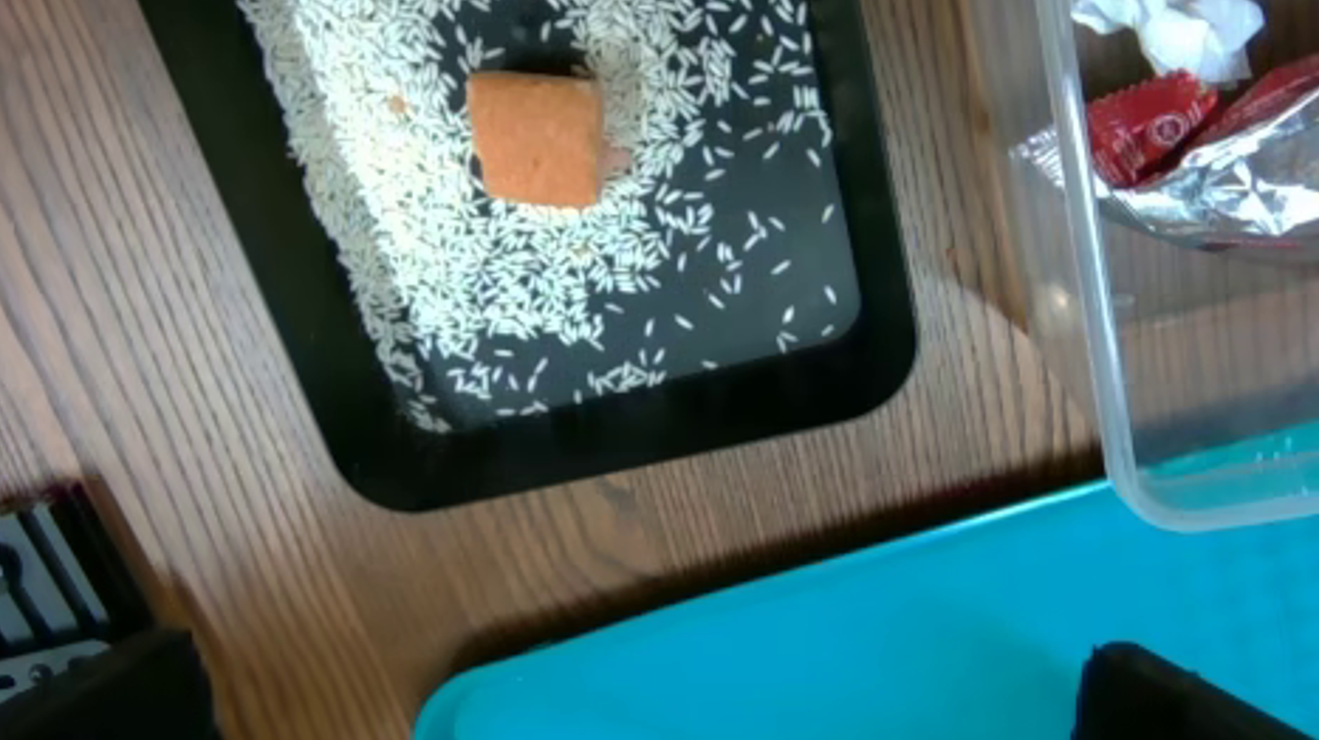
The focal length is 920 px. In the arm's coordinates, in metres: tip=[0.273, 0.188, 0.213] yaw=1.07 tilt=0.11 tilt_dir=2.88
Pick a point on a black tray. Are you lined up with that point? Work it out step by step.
Black tray: pixel (410, 467)
Spot straight below the gripper: (660, 231)
Offset right in the image ≈ -0.085 m
Offset up in the image ≈ -0.081 m
Image right, in the arm's axes = (cos(yaw), sin(yaw)) = (cos(1.07), sin(1.07)) = (0.480, 0.877)
Image up, in the arm's axes = (-sin(yaw), cos(yaw)) = (-0.877, 0.480)
Move = offset right × image right + offset up × image up = -0.085 × (0.480, 0.877) + (-0.081) × (-0.877, 0.480) = (0.030, -0.113) m
Goal = tip + move = (0.273, 0.188) + (0.030, -0.113) = (0.303, 0.075) m
Length of the move = √(0.030² + (-0.113)²) = 0.117 m
Lined up (within 0.02 m)? 0.117 ≥ 0.02, so no
